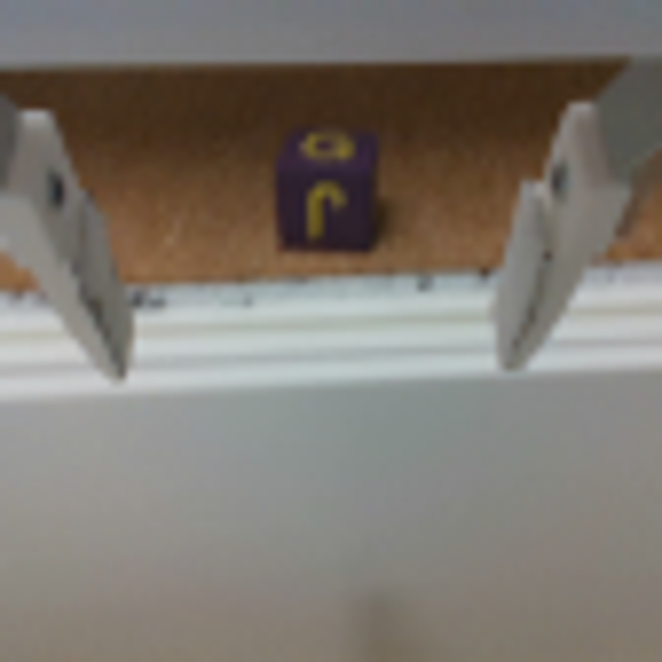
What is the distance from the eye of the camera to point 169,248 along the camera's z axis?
296mm

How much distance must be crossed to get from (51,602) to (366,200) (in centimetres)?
20.4

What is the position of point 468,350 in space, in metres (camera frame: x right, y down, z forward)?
(0.041, 0.006, 0.264)

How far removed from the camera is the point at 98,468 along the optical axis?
0.28m

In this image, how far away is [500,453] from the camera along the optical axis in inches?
11.52

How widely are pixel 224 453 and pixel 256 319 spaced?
0.158ft

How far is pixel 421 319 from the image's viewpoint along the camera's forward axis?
27.2 cm

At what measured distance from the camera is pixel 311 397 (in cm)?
27.0

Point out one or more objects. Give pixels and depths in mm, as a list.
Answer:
- small purple cube [327, 193]: 275 mm

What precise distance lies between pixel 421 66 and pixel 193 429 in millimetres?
198

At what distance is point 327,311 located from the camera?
0.906ft

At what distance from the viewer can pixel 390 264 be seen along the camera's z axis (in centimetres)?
28.8

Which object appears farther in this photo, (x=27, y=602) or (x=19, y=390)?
(x=27, y=602)

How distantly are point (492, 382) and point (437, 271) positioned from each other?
0.145 feet

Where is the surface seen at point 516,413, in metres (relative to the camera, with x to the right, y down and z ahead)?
(0.059, 0.027, 0.279)

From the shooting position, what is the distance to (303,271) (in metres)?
0.29

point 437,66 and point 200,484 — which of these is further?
point 437,66
